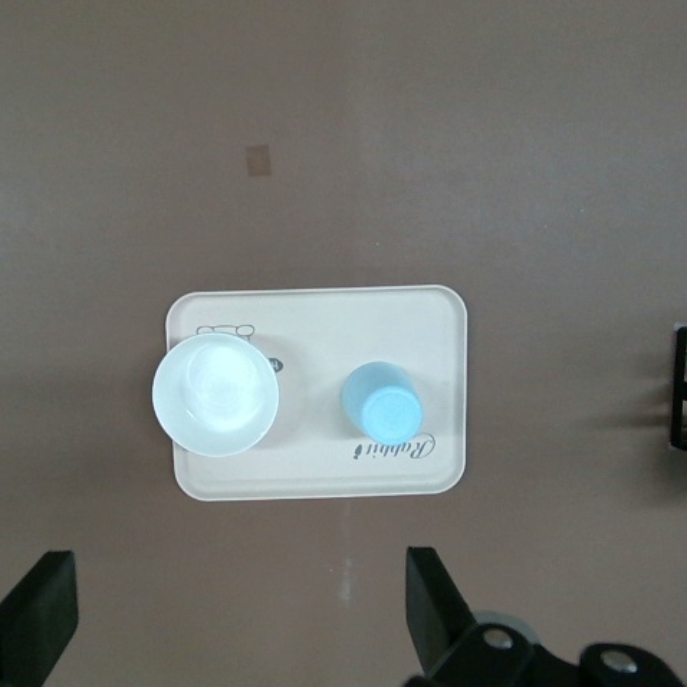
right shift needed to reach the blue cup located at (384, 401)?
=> Yes
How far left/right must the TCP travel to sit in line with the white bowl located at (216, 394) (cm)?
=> Left 5.4 centimetres
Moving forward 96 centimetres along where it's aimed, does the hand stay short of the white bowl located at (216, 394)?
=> No
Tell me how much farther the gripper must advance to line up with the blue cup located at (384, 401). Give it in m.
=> 0.335 metres
